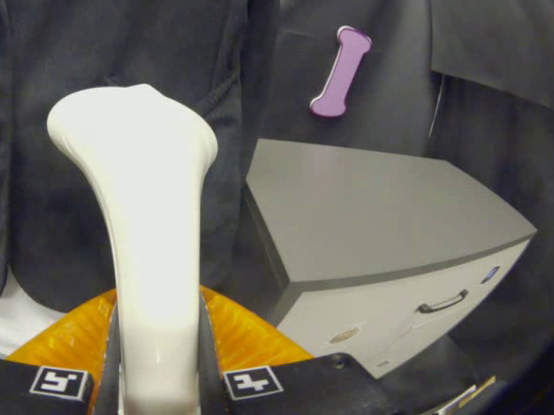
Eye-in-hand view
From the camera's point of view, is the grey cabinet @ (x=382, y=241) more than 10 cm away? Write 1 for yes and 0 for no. 1
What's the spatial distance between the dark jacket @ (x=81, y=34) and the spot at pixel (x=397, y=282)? That's roughly 33 cm.
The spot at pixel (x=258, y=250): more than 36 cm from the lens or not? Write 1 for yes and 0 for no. 0
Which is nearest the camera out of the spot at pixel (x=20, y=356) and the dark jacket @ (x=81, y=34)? The spot at pixel (x=20, y=356).
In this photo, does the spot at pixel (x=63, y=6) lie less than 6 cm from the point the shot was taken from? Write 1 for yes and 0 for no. 0
